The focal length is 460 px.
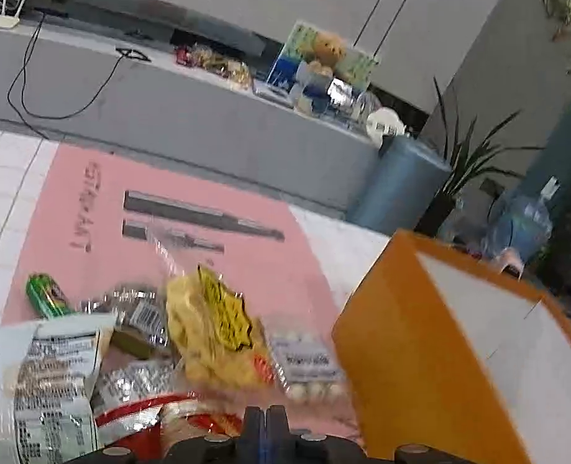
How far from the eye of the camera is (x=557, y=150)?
2147mm

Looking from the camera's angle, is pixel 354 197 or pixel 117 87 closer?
pixel 117 87

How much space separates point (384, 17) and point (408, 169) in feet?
2.096

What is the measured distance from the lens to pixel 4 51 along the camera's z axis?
1.148m

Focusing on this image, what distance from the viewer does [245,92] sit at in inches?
58.27

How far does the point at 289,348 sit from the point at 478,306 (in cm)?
20.1

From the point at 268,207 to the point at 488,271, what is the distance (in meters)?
0.264

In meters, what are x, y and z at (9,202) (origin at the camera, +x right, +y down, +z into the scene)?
(-0.234, -0.033, 0.350)

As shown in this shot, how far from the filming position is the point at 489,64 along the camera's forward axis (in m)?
1.838

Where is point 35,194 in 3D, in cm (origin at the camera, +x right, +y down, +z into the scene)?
(-22.3, -4.1, 37.6)

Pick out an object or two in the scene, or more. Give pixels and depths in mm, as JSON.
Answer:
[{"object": "pale green-white bag", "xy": [18, 389], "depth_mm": 179}, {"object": "yellow puff bag", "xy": [214, 328], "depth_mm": 260}, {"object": "grey TV bench", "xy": [82, 59], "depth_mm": 1248}, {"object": "pink mat", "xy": [168, 183], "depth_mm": 495}, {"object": "orange box", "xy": [442, 371], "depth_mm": 259}]

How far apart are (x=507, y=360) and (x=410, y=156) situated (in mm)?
1167

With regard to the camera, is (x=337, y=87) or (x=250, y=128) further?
(x=337, y=87)

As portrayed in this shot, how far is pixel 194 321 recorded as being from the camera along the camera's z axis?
0.258m

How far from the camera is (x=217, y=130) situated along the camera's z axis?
149.5 cm

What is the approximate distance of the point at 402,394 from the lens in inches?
11.20

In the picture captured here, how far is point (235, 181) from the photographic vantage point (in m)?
1.597

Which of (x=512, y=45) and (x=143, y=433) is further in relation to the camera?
(x=512, y=45)
